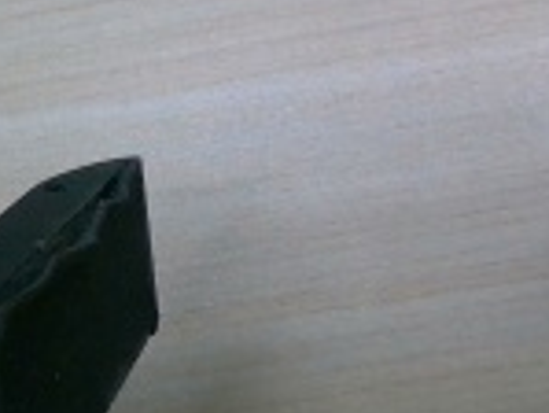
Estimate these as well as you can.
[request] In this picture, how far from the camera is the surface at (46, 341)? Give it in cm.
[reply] roughly 7.5 cm
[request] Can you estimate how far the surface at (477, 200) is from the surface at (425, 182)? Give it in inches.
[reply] roughly 0.3 in
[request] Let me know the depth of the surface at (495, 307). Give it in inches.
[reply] roughly 4.5 in
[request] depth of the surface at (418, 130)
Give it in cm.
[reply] roughly 12.5 cm
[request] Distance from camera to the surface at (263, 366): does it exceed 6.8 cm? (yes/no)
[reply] yes
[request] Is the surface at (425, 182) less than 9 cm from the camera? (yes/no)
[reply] no
